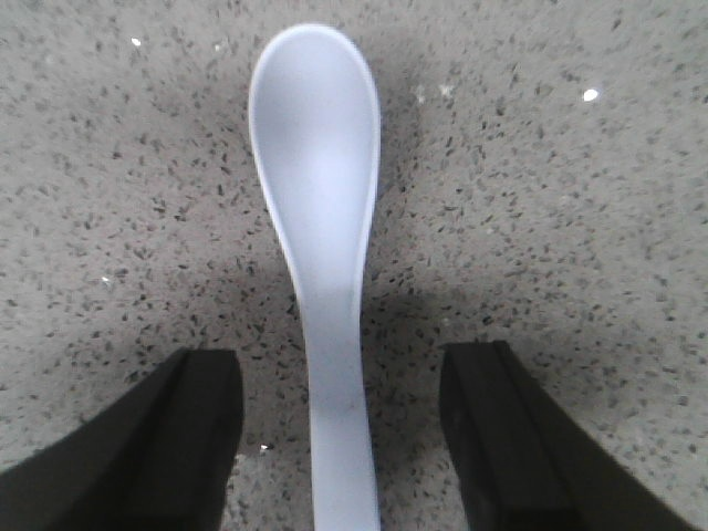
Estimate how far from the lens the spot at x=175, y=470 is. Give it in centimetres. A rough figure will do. 7 cm
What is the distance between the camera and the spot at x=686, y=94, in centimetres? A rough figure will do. 17 cm
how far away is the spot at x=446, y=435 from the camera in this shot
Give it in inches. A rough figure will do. 4 in
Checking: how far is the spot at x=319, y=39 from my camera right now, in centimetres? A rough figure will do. 15 cm
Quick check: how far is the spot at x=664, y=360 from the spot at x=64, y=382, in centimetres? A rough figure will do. 18 cm
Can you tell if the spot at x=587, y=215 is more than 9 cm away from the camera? yep
